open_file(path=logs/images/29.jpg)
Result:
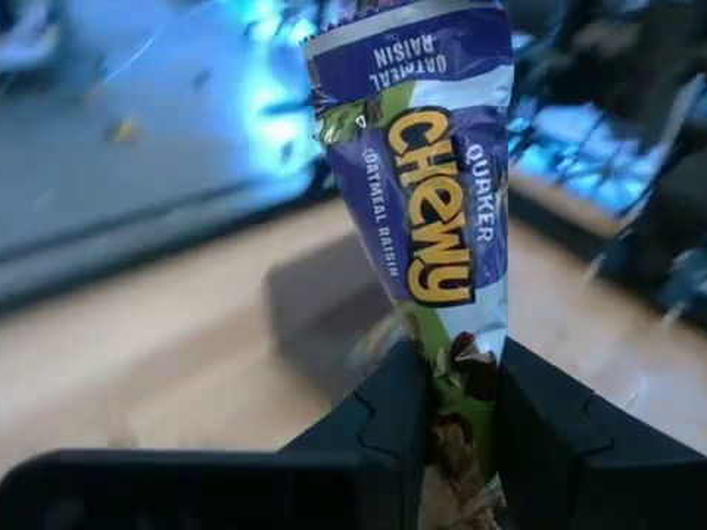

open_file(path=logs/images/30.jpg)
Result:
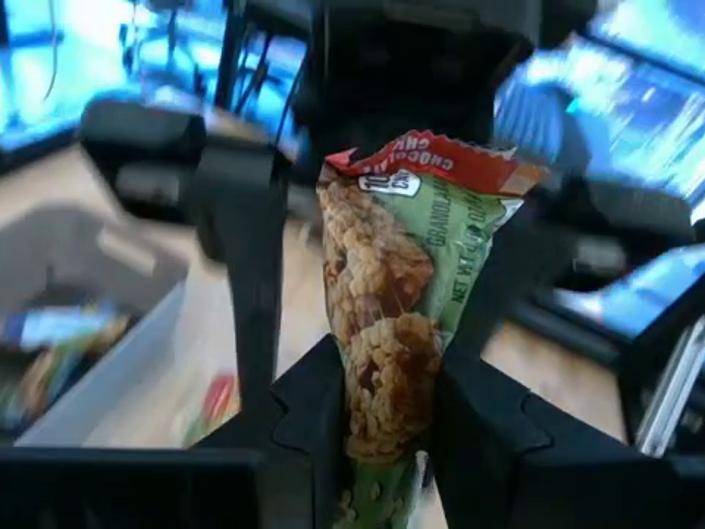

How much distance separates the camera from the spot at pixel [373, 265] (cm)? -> approx. 8.1 cm
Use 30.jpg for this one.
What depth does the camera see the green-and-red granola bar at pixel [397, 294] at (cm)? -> approx. 8.1 cm
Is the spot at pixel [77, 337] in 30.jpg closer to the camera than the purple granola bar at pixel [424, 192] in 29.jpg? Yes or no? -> no
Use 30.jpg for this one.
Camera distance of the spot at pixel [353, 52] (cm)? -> approx. 13.0 cm
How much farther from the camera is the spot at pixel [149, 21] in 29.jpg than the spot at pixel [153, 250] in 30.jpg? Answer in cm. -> 376.1 cm
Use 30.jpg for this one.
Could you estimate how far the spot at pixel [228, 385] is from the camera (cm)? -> approx. 40.1 cm
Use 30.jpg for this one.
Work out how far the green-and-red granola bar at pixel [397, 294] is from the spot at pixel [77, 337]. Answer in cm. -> approx. 34.1 cm
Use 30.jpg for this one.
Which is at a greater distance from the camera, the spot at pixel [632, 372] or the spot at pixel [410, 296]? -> the spot at pixel [632, 372]
